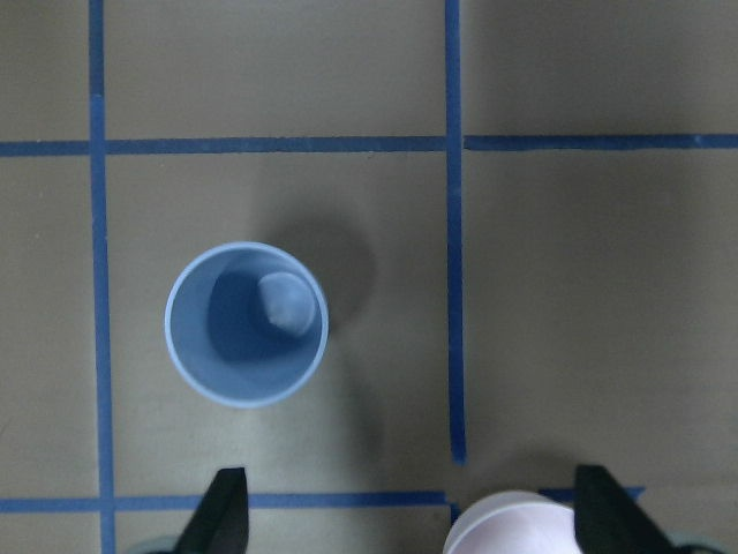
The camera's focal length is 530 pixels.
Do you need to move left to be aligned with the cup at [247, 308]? yes
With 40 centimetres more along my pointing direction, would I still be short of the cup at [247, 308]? no
